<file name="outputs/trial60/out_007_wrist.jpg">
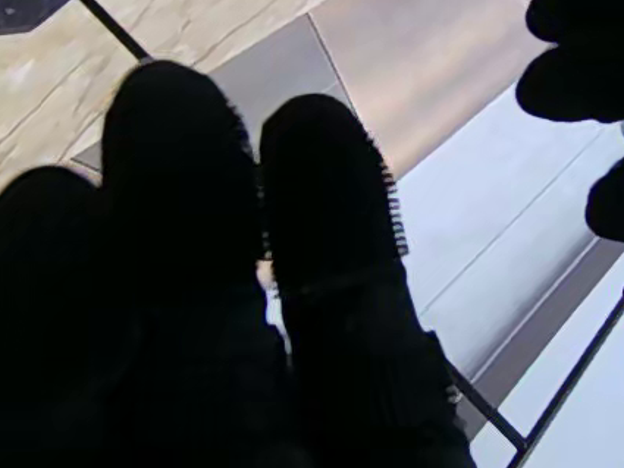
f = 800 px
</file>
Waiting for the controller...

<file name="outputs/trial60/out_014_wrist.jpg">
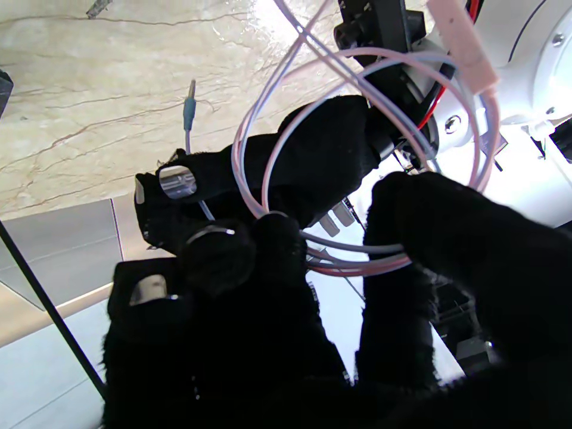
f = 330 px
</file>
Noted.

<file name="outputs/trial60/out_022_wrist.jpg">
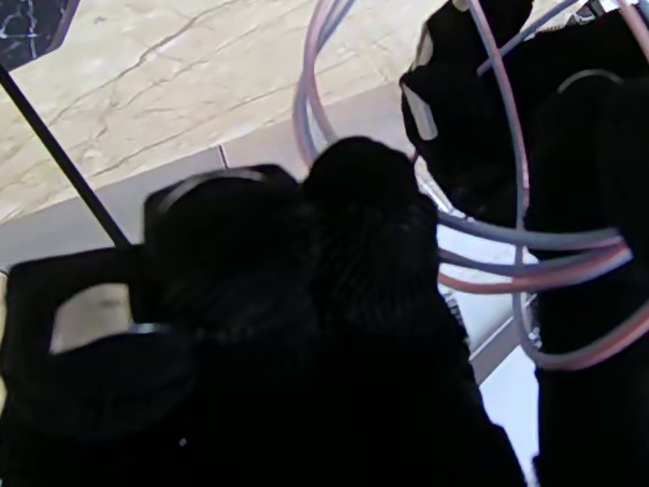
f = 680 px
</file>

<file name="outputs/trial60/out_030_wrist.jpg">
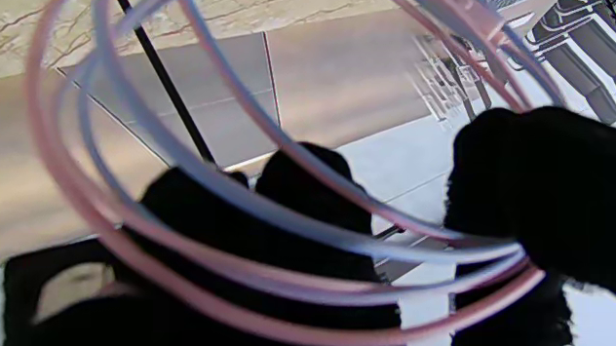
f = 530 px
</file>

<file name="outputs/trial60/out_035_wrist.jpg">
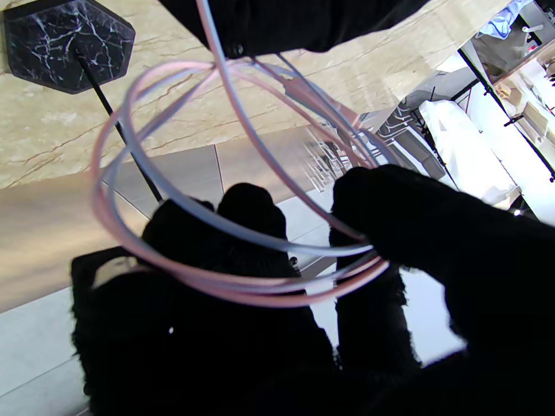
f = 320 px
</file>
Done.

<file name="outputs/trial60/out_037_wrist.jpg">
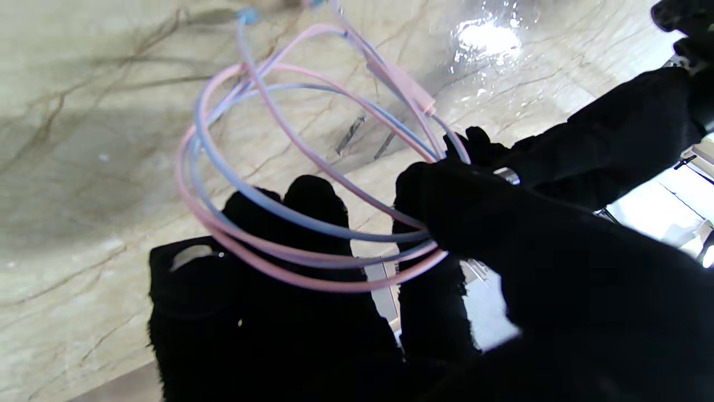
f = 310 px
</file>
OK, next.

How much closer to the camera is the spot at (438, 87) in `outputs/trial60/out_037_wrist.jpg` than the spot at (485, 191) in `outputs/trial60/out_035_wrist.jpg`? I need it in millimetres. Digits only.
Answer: 3778
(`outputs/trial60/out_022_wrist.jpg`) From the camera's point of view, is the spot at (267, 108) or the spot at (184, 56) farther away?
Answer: spot at (267, 108)
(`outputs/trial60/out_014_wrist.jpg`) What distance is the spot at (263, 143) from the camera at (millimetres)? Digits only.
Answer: 172
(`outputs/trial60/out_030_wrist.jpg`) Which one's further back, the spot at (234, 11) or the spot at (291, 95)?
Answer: spot at (291, 95)
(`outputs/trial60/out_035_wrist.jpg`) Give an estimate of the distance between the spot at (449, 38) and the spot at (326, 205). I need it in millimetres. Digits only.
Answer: 481
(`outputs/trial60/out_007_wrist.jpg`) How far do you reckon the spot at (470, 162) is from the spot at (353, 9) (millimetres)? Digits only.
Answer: 161
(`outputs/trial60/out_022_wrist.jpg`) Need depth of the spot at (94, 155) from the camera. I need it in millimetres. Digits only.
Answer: 455
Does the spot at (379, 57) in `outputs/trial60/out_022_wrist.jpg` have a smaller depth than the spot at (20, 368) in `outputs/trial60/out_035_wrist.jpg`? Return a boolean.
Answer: False
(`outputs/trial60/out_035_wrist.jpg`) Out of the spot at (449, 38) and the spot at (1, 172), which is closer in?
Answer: spot at (1, 172)
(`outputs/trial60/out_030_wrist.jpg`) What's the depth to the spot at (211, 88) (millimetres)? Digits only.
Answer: 589
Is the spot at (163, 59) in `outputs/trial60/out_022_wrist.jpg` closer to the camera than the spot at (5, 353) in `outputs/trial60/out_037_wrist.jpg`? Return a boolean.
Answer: False
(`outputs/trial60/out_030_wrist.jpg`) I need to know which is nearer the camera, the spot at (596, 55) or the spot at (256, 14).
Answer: spot at (256, 14)
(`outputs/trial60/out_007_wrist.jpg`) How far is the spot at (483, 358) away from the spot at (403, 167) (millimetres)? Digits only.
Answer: 160
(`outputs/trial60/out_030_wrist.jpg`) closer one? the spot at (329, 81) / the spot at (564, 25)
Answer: spot at (329, 81)
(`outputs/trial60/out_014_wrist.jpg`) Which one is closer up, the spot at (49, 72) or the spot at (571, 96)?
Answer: spot at (571, 96)
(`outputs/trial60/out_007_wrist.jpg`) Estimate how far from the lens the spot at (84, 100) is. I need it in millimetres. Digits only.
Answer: 439
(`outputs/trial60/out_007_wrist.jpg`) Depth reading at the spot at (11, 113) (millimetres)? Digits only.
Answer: 398
